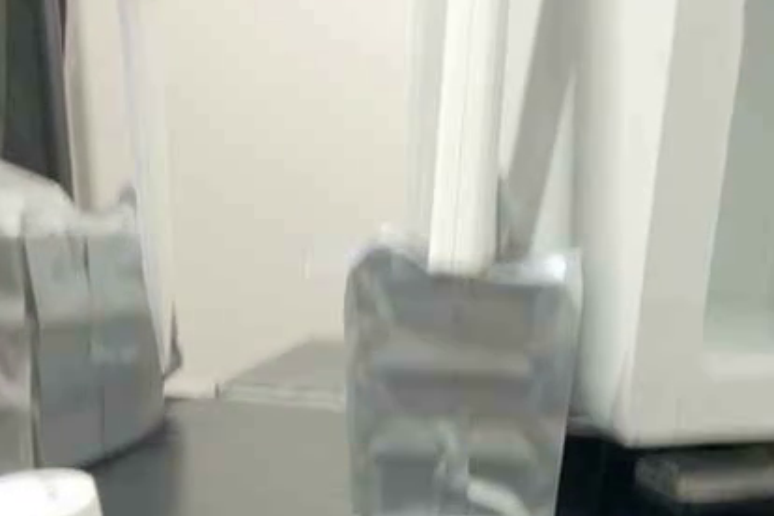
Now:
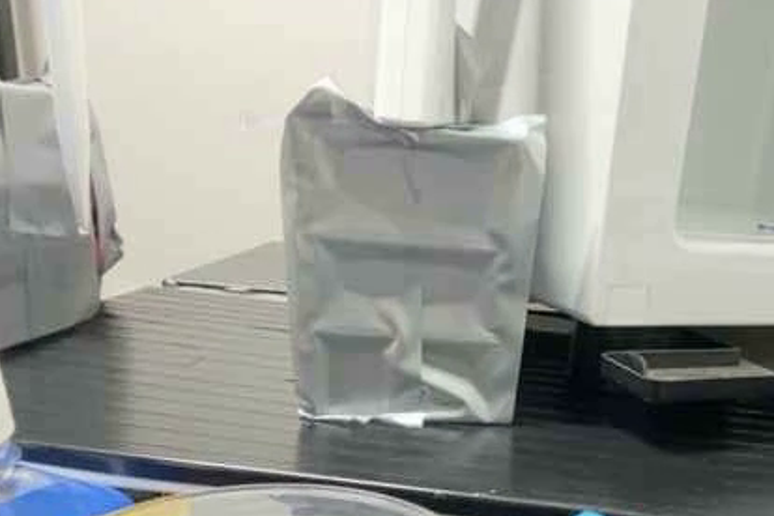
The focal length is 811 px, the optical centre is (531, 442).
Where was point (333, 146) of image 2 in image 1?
[391, 288]
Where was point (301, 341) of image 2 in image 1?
[359, 464]
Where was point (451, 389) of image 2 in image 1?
[495, 505]
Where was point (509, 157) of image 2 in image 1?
[549, 295]
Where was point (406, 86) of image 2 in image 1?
[456, 234]
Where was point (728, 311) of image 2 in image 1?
[752, 424]
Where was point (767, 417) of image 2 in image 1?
out of view
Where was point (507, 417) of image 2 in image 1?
out of view
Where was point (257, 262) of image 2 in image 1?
[300, 362]
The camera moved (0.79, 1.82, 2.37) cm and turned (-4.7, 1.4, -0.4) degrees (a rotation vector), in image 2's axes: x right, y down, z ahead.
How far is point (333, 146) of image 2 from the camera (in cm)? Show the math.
Match in image 1: (391, 288)
Lens distortion: small
Corrected for the turn = (391, 288) rotated by (4.7, -1.4, 0.4) degrees = (369, 216)
Shift in y = 216 − 146 = 70 px
Pixels from centre = 216 − 442 = -226 px
Depth = (focal length × move down − pixels from centre × move ahead) ÷ shift = (811 × 1.82 − (-226) × 2.37) ÷ 70 = (1476.02 − (-535.62)) ÷ 70 = 2011.64 ÷ 70 = 28.7 cm
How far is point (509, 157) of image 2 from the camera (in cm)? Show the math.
Match in image 1: (549, 295)
Lens distortion: small
Corrected for the turn = (549, 295) rotated by (4.7, -1.4, 0.4) degrees = (531, 225)
Shift in y = 225 − 157 = 68 px
Pixels from centre = 225 − 442 = -217 px
Depth = (focal length × move down − pixels from centre × move ahead) ÷ shift = (811 × 1.82 − (-217) × 2.37) ÷ 68 = (1476.02 − (-514.29)) ÷ 68 = 1990.31 ÷ 68 = 29.3 cm
